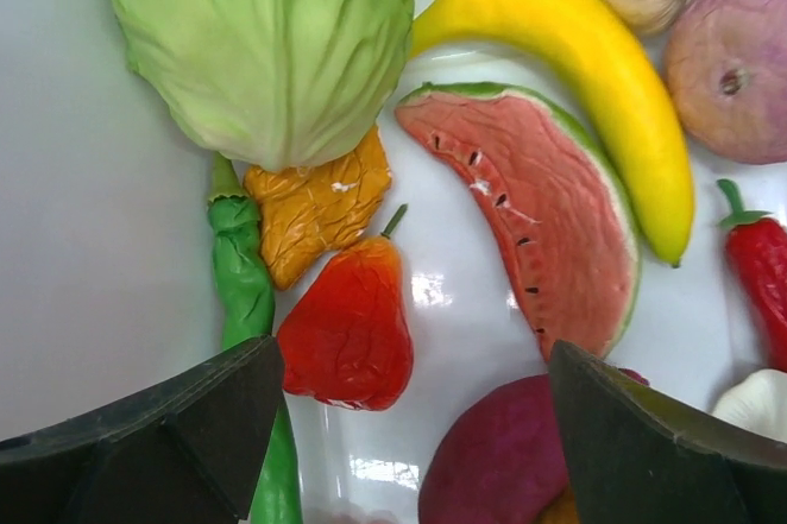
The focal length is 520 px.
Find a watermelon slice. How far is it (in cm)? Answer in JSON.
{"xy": [528, 161], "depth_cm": 21.2}
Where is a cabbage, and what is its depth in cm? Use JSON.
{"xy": [272, 71], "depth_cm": 15.6}
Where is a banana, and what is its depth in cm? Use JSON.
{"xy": [571, 32], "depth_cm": 20.9}
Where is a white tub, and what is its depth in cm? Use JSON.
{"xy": [70, 309], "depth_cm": 15.2}
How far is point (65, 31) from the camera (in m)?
0.157
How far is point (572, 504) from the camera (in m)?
0.206
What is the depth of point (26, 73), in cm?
14.4
